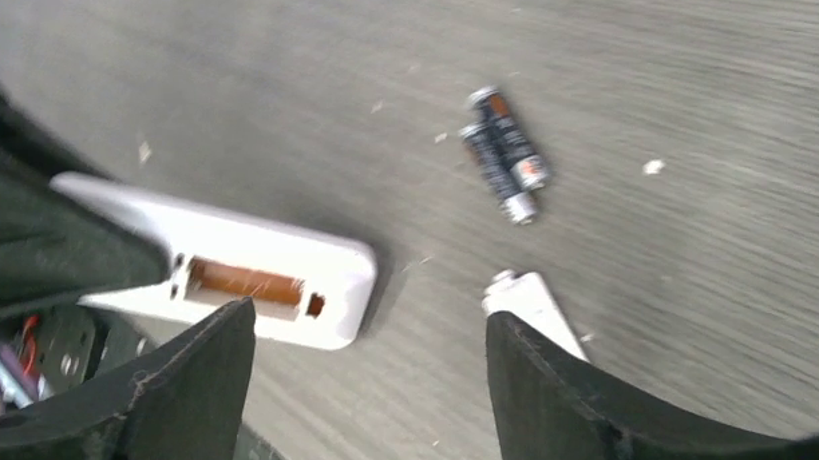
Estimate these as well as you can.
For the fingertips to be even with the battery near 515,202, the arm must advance 6.7cm.
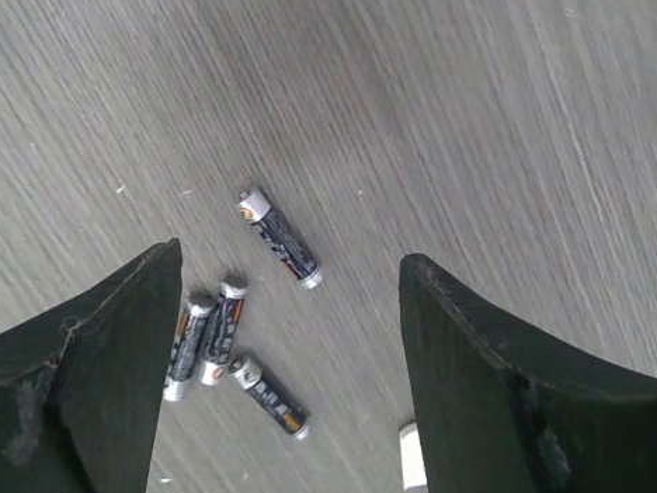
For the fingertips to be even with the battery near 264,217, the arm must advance 4.8cm.
